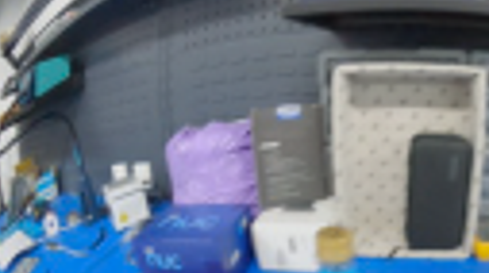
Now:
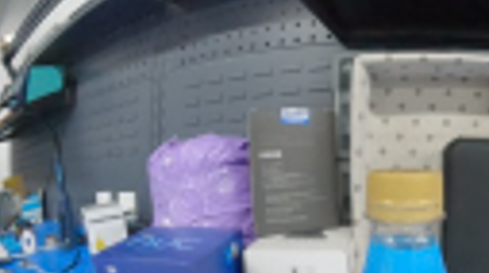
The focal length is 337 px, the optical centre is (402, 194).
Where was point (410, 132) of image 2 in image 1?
[384, 123]
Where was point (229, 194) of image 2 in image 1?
[237, 174]
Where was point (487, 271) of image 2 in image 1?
[442, 239]
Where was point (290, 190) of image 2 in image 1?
[287, 172]
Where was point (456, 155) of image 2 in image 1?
[418, 149]
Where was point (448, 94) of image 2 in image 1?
[417, 90]
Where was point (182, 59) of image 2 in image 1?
[186, 44]
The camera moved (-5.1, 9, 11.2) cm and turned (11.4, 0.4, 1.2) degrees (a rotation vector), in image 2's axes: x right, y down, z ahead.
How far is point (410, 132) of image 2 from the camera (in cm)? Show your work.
In image 1: (384, 123)
Lens distortion: small
With the camera's turn undone = (384, 123) rotated by (-11.4, -0.4, -1.2) degrees = (381, 191)
Parallax in y = 191 - 132 = 59 px
Pixels from centre = 191 - 194 = -3 px
Depth = (focal length · move down - pixels from centre · move ahead) / parallax = (337 · 9 - (-3) · 11.2) / 59 = (3033 - (-33.6)) / 59 = 3066.6 / 59 = 52.0 cm
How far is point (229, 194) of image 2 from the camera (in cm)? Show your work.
In image 1: (237, 174)
Lens distortion: too large to triangulate
Depth by eye ≈ 49.6 cm
